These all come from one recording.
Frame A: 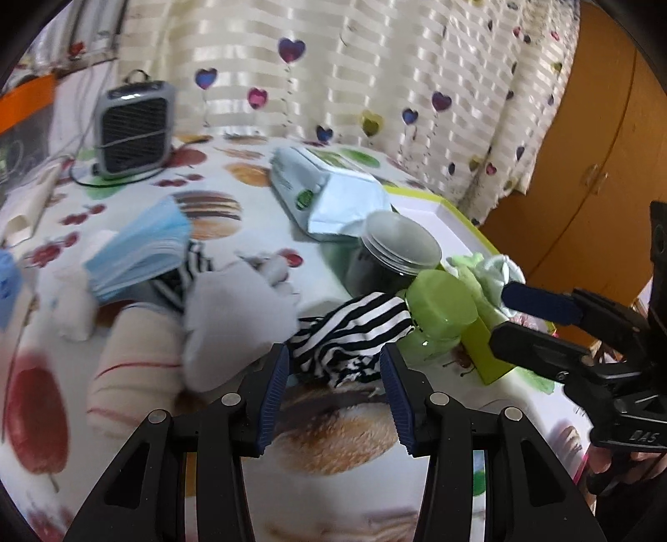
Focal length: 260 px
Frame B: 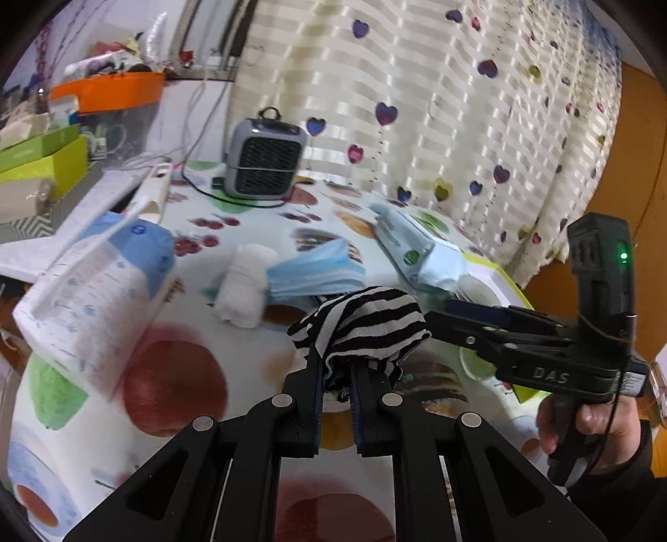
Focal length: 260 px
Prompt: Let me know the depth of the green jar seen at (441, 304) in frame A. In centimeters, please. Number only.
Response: 15.2

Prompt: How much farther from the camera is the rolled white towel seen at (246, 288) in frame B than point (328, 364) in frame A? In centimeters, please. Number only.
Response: 7.1

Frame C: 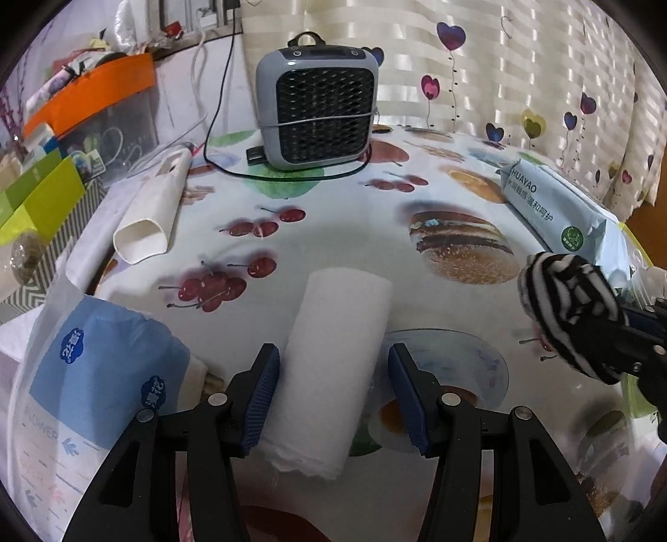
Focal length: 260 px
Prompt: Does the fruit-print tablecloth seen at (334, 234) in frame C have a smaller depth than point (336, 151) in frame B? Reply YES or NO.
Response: YES

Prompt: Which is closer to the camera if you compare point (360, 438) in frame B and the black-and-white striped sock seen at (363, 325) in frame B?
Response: point (360, 438) in frame B

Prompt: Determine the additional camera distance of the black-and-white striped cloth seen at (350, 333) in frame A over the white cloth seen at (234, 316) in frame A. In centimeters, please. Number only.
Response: 2.5

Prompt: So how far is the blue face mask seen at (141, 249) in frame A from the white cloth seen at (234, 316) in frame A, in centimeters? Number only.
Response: 6.9

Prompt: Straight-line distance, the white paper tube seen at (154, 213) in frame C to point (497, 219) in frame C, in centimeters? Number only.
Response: 29.8

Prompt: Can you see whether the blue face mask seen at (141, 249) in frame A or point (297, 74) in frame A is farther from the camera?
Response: point (297, 74) in frame A

